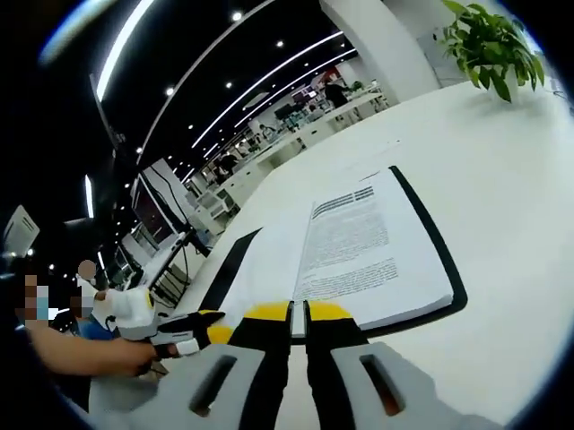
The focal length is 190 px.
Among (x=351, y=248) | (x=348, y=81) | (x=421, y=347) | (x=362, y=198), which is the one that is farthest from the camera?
(x=348, y=81)

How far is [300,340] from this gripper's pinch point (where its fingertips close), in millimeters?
94

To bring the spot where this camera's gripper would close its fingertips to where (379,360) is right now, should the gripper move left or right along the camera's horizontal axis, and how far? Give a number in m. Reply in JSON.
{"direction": "right", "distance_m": 0.027}

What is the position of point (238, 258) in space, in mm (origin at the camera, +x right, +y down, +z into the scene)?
(-145, 99, 469)

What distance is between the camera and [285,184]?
0.729 metres

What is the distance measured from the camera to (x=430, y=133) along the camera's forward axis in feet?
1.179

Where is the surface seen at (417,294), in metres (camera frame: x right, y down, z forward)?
(0.111, 0.067, 0.136)

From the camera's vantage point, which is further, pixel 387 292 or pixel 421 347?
pixel 387 292

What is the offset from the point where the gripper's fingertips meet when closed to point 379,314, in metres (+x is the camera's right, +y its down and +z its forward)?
(0.074, 0.025, 0.019)

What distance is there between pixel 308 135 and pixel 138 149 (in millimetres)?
3554

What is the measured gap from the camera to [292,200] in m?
0.549

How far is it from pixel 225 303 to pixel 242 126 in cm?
644.1

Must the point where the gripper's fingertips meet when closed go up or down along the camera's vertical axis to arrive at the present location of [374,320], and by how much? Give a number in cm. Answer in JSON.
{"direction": "down", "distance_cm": 2.9}

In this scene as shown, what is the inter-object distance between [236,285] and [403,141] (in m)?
0.532

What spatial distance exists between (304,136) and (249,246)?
2145 mm

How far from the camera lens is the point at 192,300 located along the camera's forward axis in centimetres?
43.8

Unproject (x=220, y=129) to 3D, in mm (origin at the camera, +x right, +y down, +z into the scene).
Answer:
(-2446, -2996, 5425)

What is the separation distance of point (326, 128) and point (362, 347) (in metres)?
2.410

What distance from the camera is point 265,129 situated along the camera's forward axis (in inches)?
219.66

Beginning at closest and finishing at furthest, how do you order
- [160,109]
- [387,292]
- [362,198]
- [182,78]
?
[387,292] → [362,198] → [182,78] → [160,109]

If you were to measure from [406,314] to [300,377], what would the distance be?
0.122m

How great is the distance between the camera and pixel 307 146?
232.1cm

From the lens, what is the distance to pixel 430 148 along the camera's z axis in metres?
0.313

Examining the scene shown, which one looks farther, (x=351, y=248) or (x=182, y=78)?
(x=182, y=78)

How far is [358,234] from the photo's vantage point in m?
0.256

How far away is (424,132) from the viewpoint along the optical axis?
38.0cm

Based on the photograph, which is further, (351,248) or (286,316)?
(351,248)
